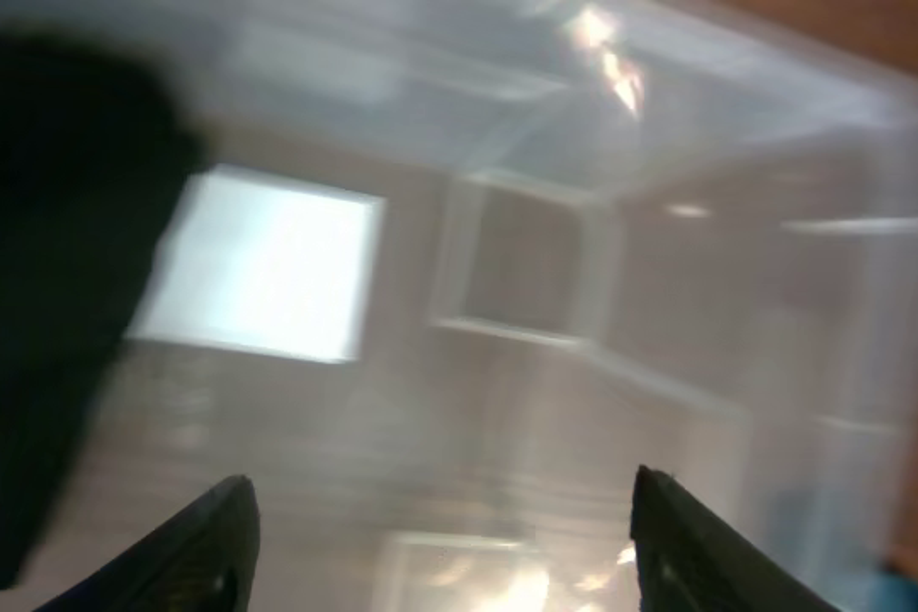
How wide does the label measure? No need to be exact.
9 centimetres

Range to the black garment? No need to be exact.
22 centimetres

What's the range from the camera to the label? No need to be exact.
24 centimetres

